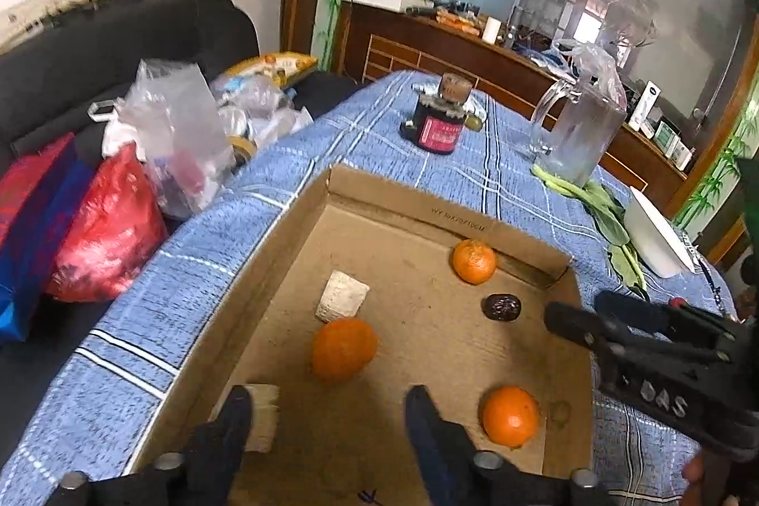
(1) If columns are counted from the image's right edge, is the dark fruit at pixel [504, 307]'s column number minus the orange fruit at pixel [344, 346]'s positive or negative?
A: negative B: positive
Solution: A: negative
(2) A lid slides in horizontally and hides the orange fruit at pixel [344, 346] only after hiding the dark fruit at pixel [504, 307]. From which side of the image does it enter: left or right?
A: right B: left
Solution: A: right
